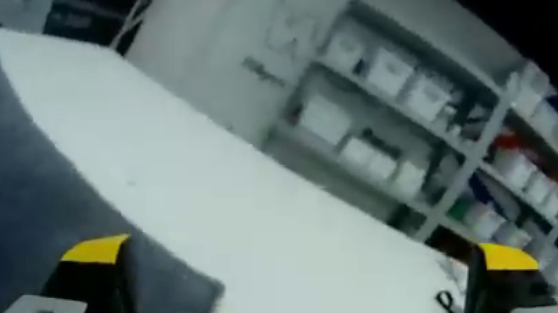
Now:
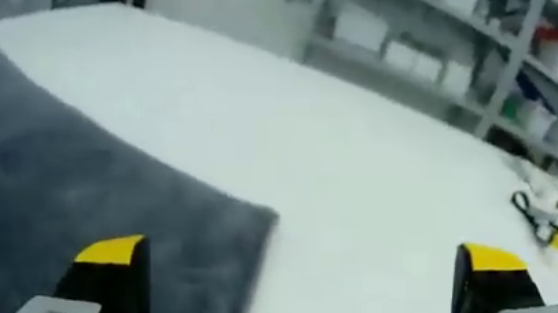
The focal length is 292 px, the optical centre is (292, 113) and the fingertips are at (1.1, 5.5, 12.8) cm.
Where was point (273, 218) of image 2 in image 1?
[220, 289]
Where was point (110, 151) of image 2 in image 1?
[87, 199]
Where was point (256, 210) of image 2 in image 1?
[205, 280]
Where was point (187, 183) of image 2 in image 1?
[149, 244]
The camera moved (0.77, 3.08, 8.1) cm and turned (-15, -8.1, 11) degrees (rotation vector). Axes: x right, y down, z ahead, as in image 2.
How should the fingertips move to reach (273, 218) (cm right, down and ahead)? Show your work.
Match in image 1: (220, 289)
Lens distortion: too large to triangulate
Depth by eye ≈ 29.0 cm
Right of the camera ≈ -2.0 cm
Down from the camera ≈ 10.9 cm
Offset = (right, down, depth) - fingertips = (-2.0, 10.9, 29.0) - (1.1, 5.5, 12.8) = (-3.1, 5.4, 16.2) cm
Between the fingers? no
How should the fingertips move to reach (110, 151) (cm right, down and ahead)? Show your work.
Match in image 1: (87, 199)
Lens distortion: too large to triangulate
Depth by eye ≈ 28.5 cm
Right of the camera ≈ -20.8 cm
Down from the camera ≈ 4.4 cm
Offset = (right, down, depth) - fingertips = (-20.8, 4.4, 28.5) - (1.1, 5.5, 12.8) = (-21.9, -1.1, 15.7) cm
Between the fingers? no
